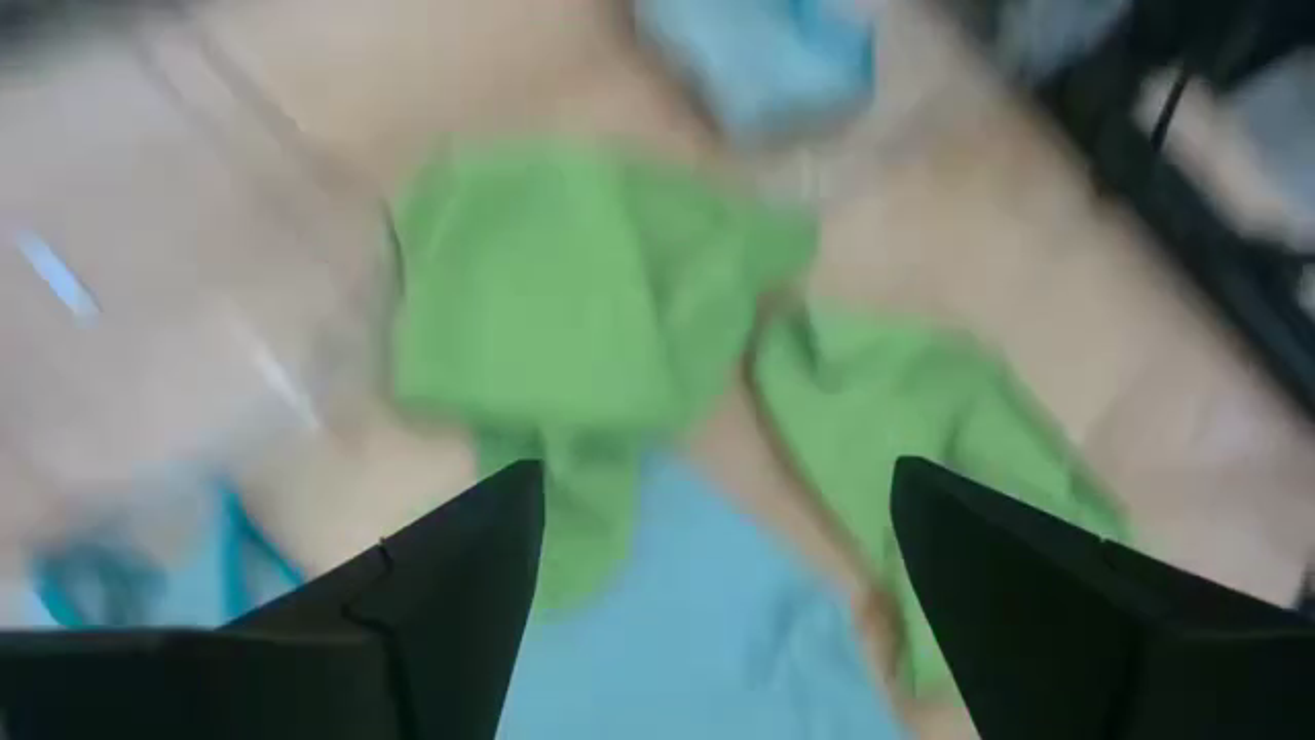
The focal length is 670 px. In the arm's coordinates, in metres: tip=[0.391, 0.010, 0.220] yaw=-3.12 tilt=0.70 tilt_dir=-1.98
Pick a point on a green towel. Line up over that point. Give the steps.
Green towel: pixel (590, 266)
Going straight down, the gripper lands at: (528, 539)
Offset right in the image ~ 0.019 m
Offset up in the image ~ 0.130 m
Image right, in the arm's axes = (cos(yaw), sin(yaw)) = (cos(-3.12), sin(-3.12)) = (-1.000, -0.022)
Image up, in the arm's axes = (-sin(yaw), cos(yaw)) = (0.022, -1.000)
Move = offset right * image right + offset up * image up = 0.019 * (-1.000, -0.022) + 0.130 * (0.022, -1.000) = (-0.016, -0.130) m
New position = tip + move = (0.391, 0.010) + (-0.016, -0.130) = (0.375, -0.120) m
Distance to move = sqrt((-0.016)**2 + (-0.130)**2) = 0.131 m
Lined up before moving (within 0.02 m)? 0.131 >= 0.02, so no
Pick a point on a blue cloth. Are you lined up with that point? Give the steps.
Blue cloth: pixel (769, 54)
Going straight down, the gripper lands at: (528, 539)
Offset right in the image ~ 0.128 m
Offset up in the image ~ 0.291 m
Image right, in the arm's axes = (cos(yaw), sin(yaw)) = (cos(-3.12), sin(-3.12)) = (-1.000, -0.022)
Image up, in the arm's axes = (-sin(yaw), cos(yaw)) = (0.022, -1.000)
Move = offset right * image right + offset up * image up = 0.128 * (-1.000, -0.022) + 0.291 * (0.022, -1.000) = (-0.122, -0.294) m
New position = tip + move = (0.391, 0.010) + (-0.122, -0.294) = (0.269, -0.284) m
Distance to move = sqrt((-0.122)**2 + (-0.294)**2) = 0.318 m
Lined up (within 0.02 m)? 0.318 >= 0.02, so no
